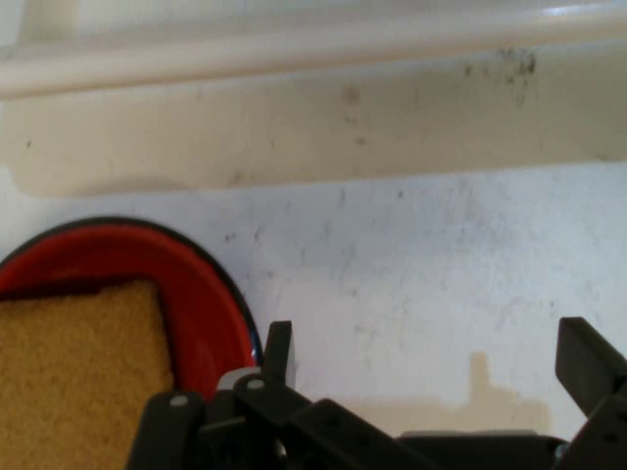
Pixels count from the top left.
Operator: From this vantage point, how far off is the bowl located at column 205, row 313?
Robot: The camera sees the bowl located at column 205, row 313 at a depth of 30.0 centimeters.
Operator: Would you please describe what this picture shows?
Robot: The picture shows a scuffed white surface with a pale rail along the top, a black-rimmed red bowl containing a brown spongy-looking block on the left, and black gripper fingers at the bottom.
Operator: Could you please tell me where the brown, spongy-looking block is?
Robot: The brown, spongy-looking block is in the red bowl with the black rim.
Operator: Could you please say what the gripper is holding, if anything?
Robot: It isn't holding anything.
